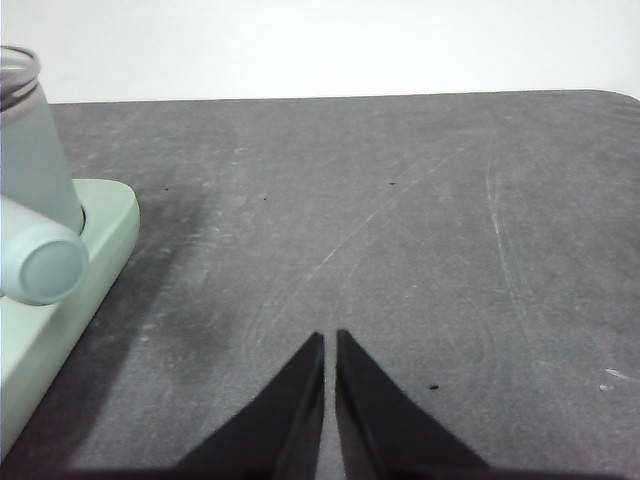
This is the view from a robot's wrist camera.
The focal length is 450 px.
[request] Tell me which of the surface at x=494, y=62 and the surface at x=64, y=349 sits nearer to the lens.
[reply] The surface at x=64, y=349.
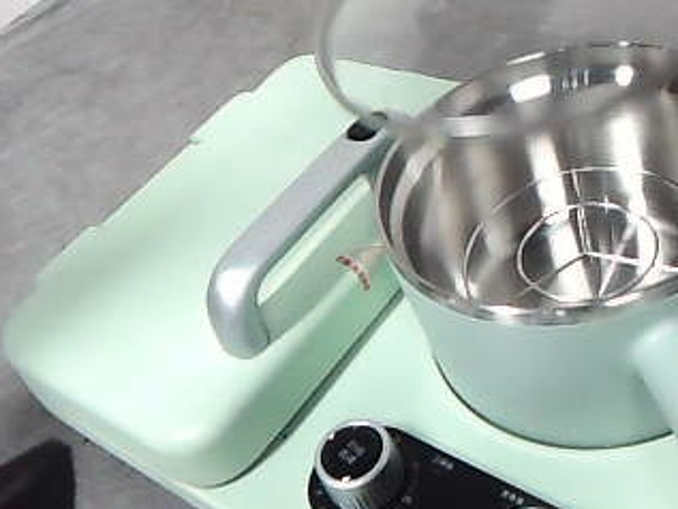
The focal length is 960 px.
[request] Tell me which of the surface at x=199, y=386 and the surface at x=638, y=488 sits nearer to the lens.
[reply] The surface at x=638, y=488.
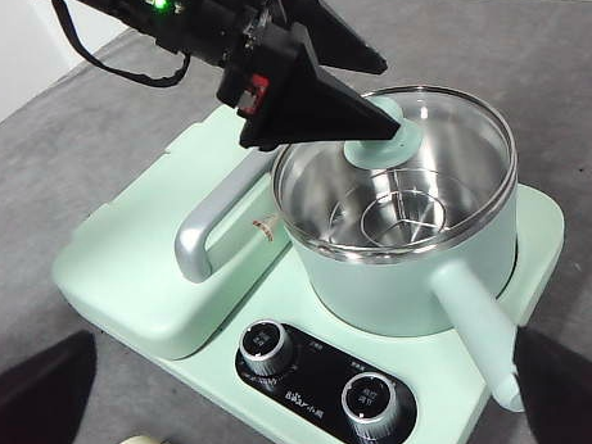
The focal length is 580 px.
[request] Tell me which of the surface at x=278, y=94 and the surface at x=34, y=248 sits nearer to the lens.
[reply] The surface at x=278, y=94.
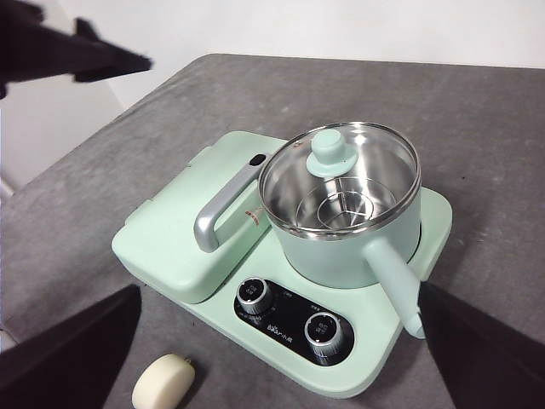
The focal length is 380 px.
[request] Tell me which of the surface at x=167, y=198 and the surface at x=159, y=146 sits nearer to the lens.
[reply] The surface at x=167, y=198.
